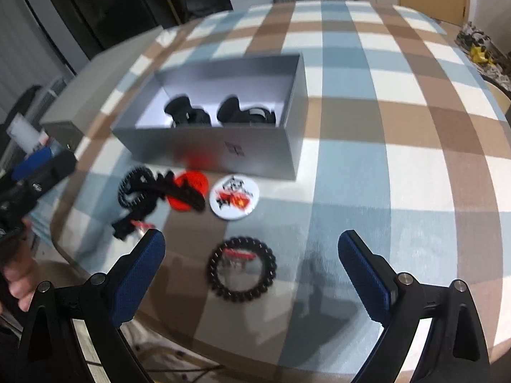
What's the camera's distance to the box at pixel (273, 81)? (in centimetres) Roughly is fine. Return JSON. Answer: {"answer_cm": 21}
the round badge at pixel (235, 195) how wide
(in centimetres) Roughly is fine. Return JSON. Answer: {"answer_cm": 4}
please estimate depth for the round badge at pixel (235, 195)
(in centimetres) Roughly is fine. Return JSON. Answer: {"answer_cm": 18}
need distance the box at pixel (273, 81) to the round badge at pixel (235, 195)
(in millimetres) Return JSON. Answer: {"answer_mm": 119}
